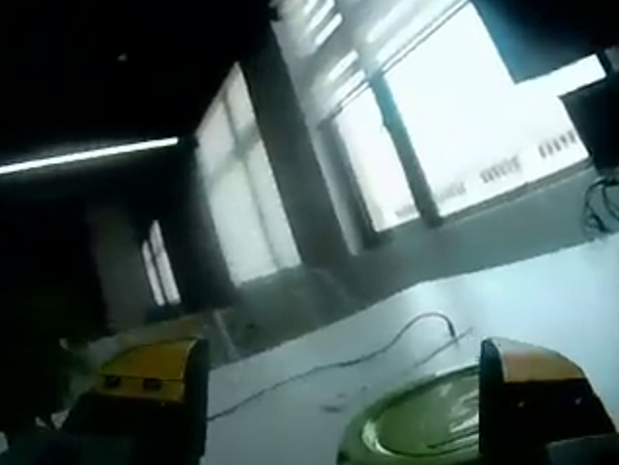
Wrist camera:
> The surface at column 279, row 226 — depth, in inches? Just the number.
121.1
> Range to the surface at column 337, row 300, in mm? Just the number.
2669
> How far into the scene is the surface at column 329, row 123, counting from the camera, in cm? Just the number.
238.1
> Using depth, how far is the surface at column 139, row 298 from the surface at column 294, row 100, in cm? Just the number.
308.1
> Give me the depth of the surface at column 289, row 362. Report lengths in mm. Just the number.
890
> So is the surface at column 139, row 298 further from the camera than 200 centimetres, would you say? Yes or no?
yes
